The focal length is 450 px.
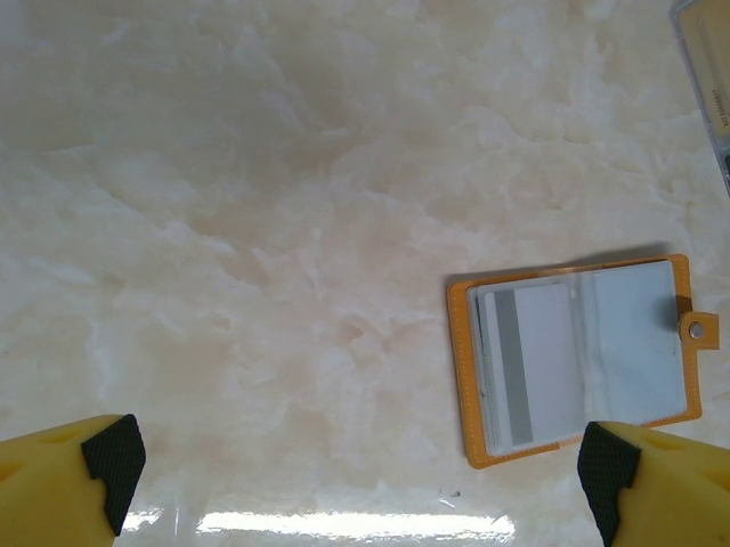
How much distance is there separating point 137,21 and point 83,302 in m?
0.14

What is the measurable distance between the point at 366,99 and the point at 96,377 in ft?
0.65

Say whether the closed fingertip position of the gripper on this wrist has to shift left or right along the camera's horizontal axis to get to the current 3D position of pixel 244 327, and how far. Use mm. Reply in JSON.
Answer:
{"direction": "left", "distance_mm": 58}

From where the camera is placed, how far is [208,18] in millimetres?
231

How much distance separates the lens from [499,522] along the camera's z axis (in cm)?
25.5

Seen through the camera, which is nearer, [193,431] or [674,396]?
[193,431]

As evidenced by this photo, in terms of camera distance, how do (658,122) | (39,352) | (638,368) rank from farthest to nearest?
(658,122)
(638,368)
(39,352)

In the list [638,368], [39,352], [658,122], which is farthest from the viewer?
[658,122]

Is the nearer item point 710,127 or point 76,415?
point 76,415

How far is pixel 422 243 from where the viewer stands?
0.827 ft

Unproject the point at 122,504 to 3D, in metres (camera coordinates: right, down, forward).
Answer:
(-0.047, 0.045, 0.088)

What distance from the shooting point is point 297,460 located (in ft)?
0.76

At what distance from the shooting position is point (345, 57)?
24.6 cm

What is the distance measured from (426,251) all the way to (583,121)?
0.442 ft

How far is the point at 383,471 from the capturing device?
241 mm

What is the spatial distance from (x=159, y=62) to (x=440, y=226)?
0.17 meters

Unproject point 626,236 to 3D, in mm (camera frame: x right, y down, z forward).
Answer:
(171, -26, 282)

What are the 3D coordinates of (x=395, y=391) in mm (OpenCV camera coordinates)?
(21, 62, 245)

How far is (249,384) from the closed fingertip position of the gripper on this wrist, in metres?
0.15

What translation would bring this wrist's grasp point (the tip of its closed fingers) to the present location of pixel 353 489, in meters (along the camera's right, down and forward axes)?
(-0.003, 0.079, 0.144)

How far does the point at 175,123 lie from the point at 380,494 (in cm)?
22.1

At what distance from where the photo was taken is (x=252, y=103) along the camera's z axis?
0.23 m

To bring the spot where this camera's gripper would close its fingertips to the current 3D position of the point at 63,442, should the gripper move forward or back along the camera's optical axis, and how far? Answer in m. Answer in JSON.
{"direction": "back", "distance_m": 0.017}

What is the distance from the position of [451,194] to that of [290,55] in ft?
0.38

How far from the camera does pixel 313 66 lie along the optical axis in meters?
0.24

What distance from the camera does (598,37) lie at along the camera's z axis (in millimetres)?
283

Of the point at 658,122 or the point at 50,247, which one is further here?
the point at 658,122
